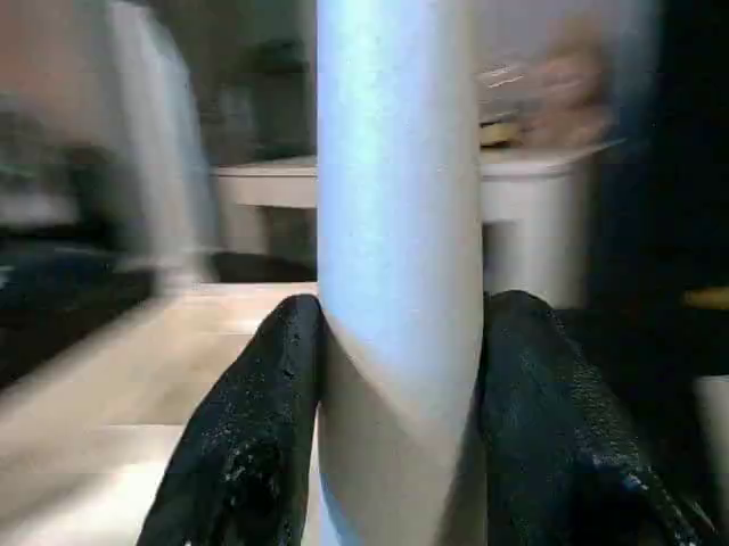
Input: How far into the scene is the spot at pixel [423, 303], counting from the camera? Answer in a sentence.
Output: The camera sees the spot at pixel [423, 303] at a depth of 8.3 centimetres.
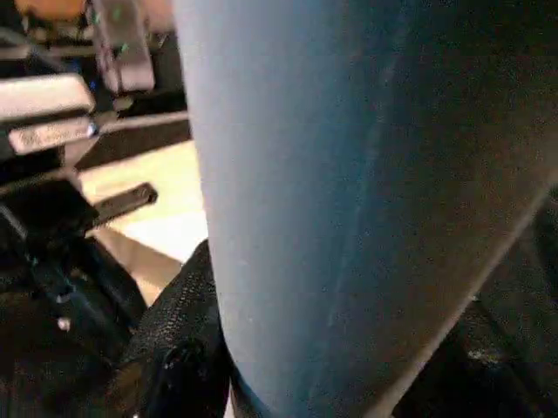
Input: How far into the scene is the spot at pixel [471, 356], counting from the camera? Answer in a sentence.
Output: The camera sees the spot at pixel [471, 356] at a depth of 6.9 centimetres.
